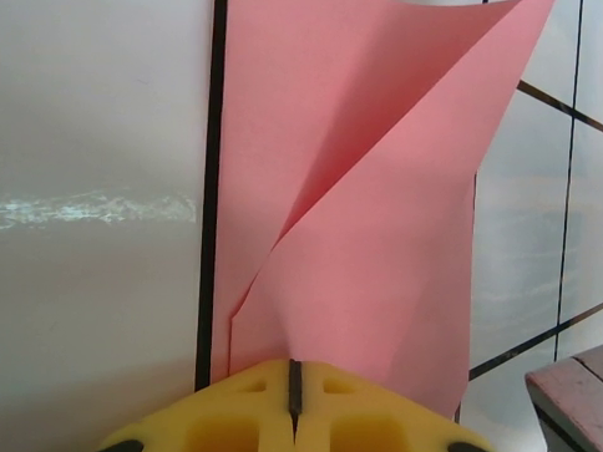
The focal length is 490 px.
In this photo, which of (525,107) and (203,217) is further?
(525,107)

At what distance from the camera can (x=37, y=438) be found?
2.57 inches

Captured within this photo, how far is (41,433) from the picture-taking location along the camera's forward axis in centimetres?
6.5

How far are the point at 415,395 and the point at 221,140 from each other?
0.093 metres

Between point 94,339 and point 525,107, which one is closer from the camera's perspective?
point 94,339

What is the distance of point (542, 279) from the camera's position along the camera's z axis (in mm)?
210

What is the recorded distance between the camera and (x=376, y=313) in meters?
0.120

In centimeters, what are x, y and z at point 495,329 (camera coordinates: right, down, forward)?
(6.8, 3.6, 17.7)

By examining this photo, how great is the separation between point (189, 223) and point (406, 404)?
0.044 meters

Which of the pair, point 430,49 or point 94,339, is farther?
point 430,49

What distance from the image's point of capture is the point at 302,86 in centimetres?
9.5

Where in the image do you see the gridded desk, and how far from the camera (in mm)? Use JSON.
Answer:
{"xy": [42, 92], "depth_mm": 61}

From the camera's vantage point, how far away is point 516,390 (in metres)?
0.198

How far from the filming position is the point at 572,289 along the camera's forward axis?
0.801 ft

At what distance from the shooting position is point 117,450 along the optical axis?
0.207 feet

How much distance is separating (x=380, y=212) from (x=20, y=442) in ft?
0.270

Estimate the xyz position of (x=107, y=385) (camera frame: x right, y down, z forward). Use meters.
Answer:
(-0.028, 0.023, 0.072)

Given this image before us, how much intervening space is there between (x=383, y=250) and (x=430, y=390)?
1.98 inches
